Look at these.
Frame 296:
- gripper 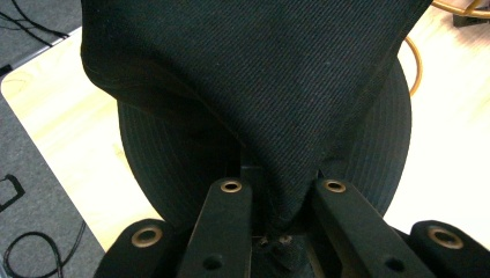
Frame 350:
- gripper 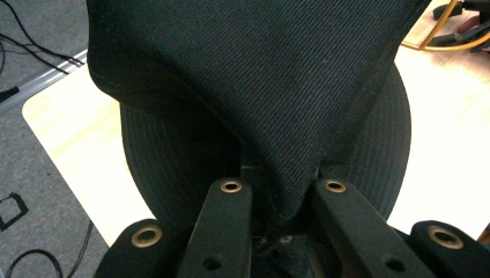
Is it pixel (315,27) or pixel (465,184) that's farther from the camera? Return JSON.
{"estimate": "pixel (465,184)"}

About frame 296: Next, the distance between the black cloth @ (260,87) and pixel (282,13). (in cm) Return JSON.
{"estimate_cm": 2.3}

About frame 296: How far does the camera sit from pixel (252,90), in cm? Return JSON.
{"estimate_cm": 7.2}

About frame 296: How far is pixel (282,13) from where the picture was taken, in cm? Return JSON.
{"estimate_cm": 7.4}

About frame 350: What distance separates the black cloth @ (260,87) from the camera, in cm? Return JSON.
{"estimate_cm": 7.3}

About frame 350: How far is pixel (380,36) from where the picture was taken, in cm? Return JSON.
{"estimate_cm": 7.6}

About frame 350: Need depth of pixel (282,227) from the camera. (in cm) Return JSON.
{"estimate_cm": 8.1}

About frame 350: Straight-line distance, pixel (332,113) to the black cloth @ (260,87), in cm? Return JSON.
{"estimate_cm": 2.2}

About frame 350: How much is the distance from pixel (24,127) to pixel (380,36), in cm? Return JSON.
{"estimate_cm": 140.6}

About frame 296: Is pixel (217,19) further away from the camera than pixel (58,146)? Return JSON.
{"estimate": false}

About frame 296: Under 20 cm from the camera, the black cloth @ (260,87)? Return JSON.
{"estimate": true}

